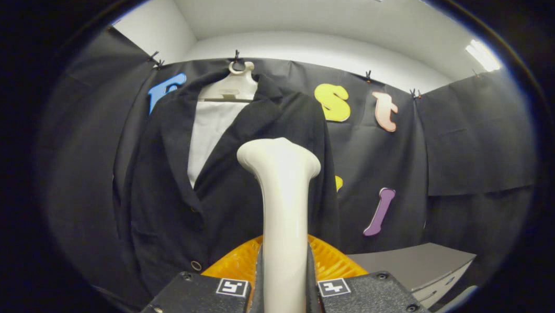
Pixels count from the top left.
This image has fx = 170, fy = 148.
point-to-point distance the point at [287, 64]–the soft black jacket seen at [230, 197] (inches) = 35.3
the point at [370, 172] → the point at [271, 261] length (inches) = 30.2
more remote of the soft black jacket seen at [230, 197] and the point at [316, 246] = soft black jacket seen at [230, 197]
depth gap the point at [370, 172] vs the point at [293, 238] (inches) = 24.1
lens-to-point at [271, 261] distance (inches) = 3.4
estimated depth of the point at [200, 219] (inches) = 8.8
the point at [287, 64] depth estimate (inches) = 32.5
